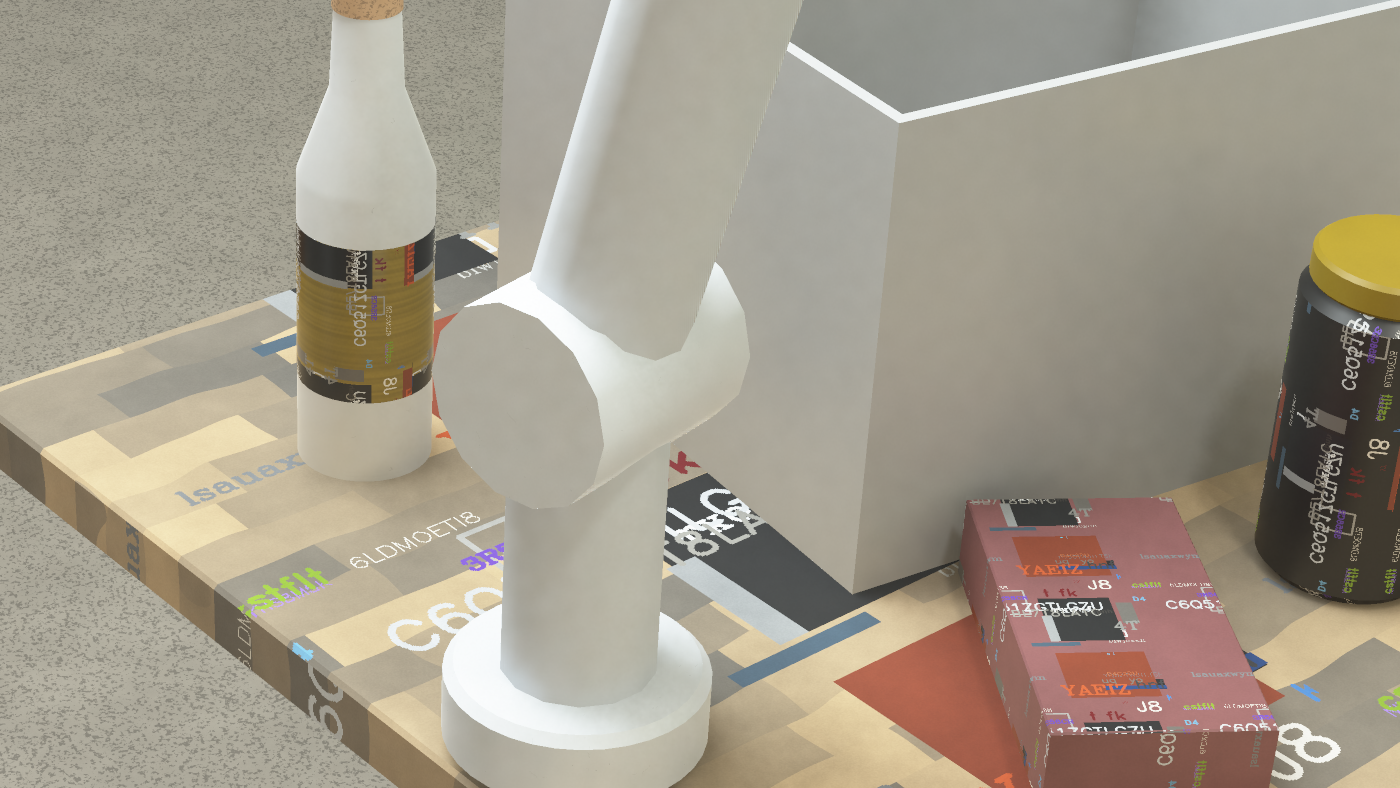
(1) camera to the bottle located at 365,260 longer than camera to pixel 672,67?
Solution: Yes
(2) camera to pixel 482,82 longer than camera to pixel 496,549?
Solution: Yes
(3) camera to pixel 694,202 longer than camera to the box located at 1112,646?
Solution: No
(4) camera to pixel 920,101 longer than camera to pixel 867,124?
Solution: Yes
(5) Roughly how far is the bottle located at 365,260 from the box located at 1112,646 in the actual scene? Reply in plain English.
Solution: Just about 0.35m.
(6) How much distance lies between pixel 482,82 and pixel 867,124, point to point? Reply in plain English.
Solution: Just about 2.29m.
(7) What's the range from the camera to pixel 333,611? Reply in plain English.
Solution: The camera is 1.30m from pixel 333,611.
